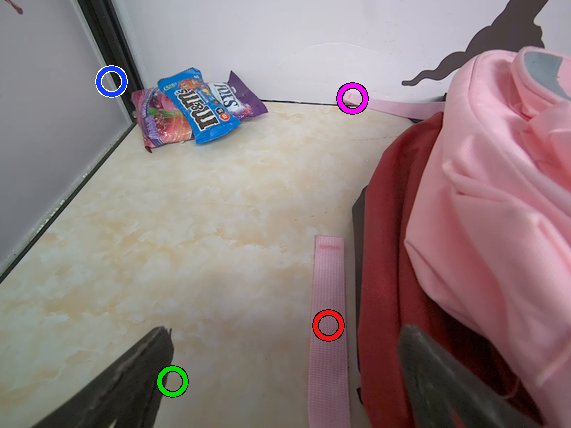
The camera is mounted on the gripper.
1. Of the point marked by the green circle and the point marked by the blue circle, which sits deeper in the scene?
The point marked by the blue circle
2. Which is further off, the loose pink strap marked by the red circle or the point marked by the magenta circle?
The point marked by the magenta circle
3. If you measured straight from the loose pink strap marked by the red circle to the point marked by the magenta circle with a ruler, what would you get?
~36 centimetres
